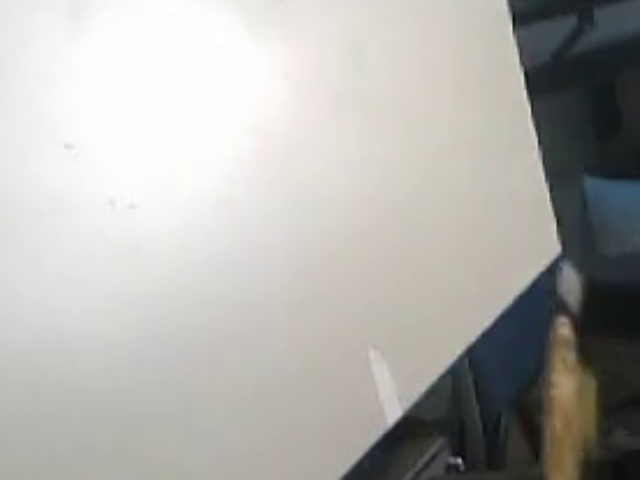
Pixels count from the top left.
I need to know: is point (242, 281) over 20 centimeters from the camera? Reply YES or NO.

YES

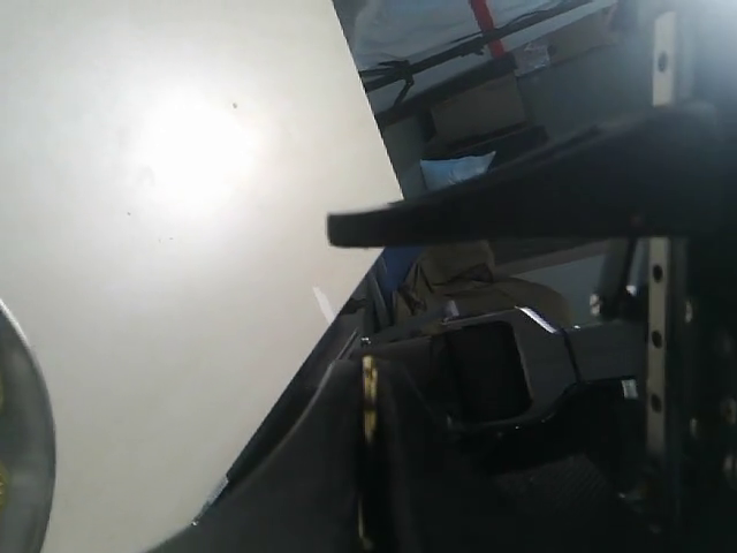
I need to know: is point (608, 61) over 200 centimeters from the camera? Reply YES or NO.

YES

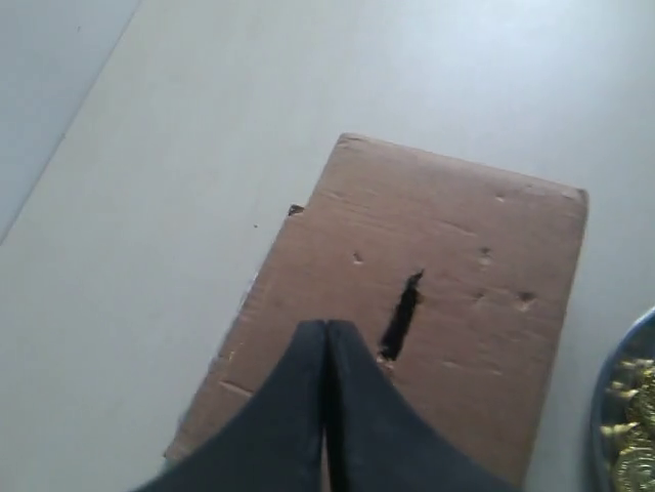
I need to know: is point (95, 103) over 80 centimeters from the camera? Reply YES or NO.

NO

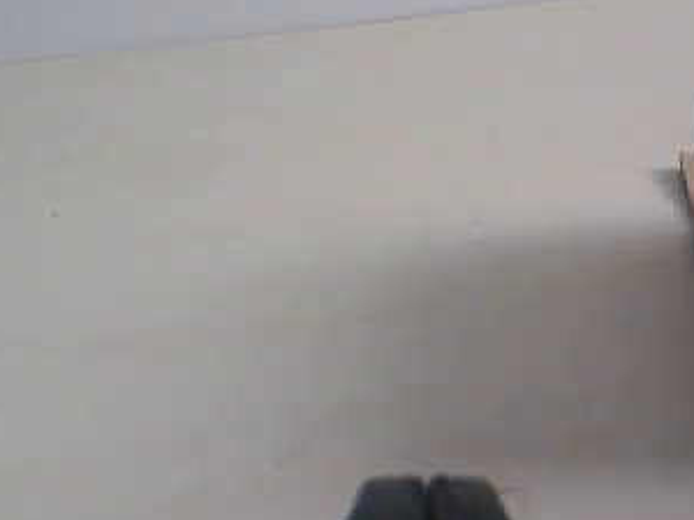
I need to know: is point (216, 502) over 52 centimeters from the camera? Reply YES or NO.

NO

